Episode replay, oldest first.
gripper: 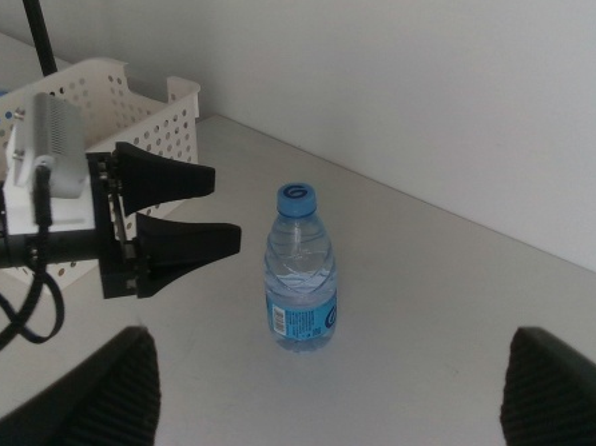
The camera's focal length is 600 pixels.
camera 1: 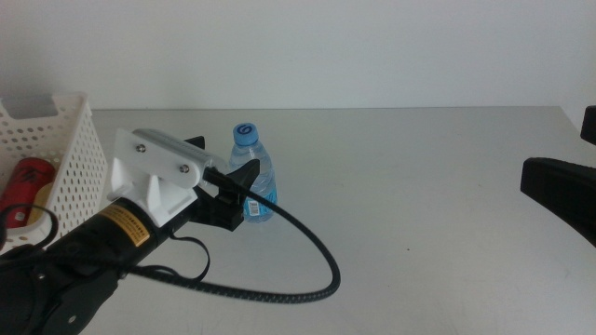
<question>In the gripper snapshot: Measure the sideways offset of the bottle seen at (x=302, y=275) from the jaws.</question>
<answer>0.006 m left.</answer>
